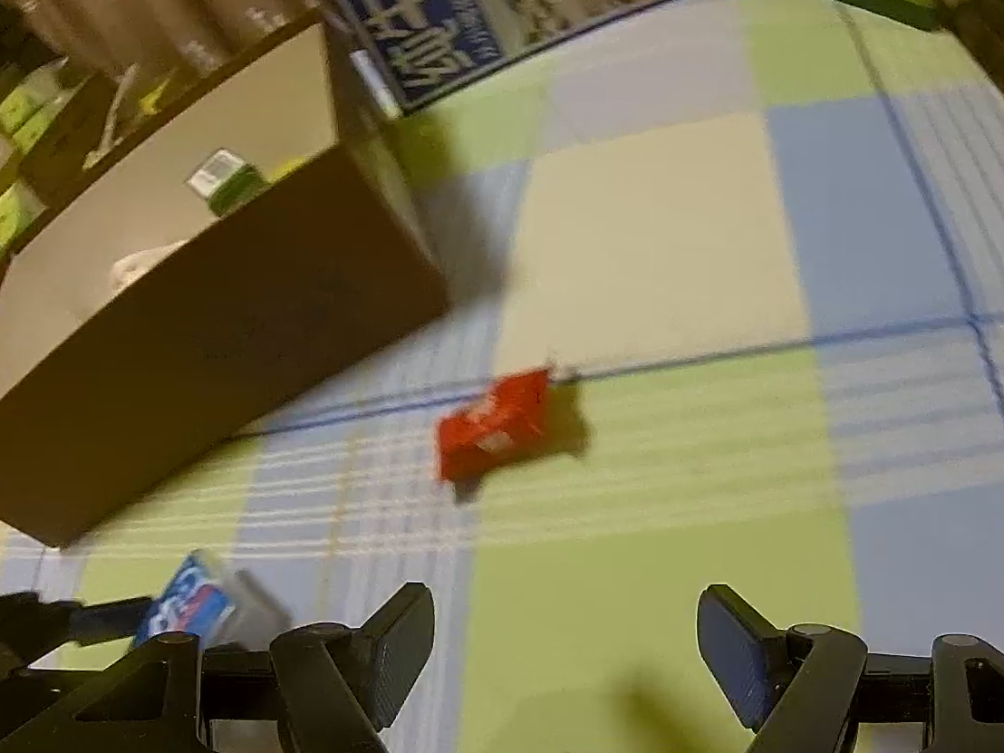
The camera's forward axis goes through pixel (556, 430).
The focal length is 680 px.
1. position of the red packet wrt camera, x right, y up, z backward, units metres?
(-0.032, 0.001, -0.278)
